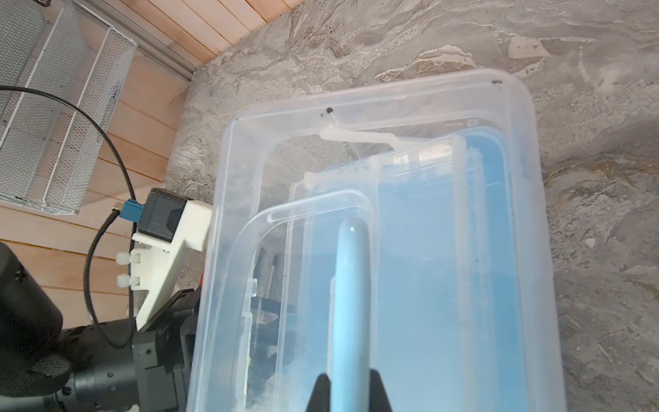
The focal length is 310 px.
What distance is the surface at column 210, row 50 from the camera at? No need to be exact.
approx. 0.73m
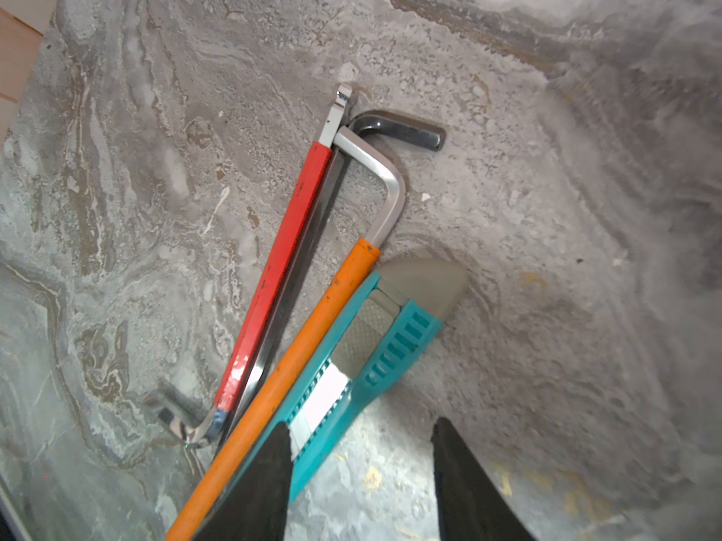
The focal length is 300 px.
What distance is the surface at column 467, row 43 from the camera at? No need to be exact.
approx. 0.13m
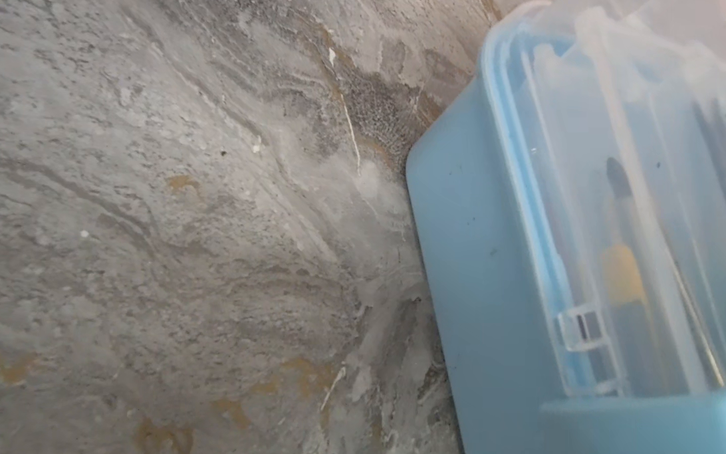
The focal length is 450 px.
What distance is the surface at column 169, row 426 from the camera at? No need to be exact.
approx. 0.14m
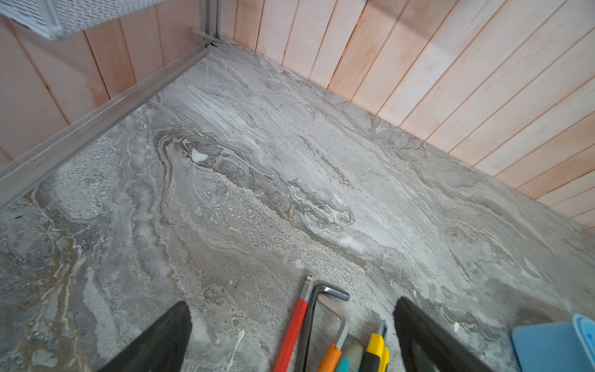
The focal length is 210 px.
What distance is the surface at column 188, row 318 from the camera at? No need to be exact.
approx. 0.09m
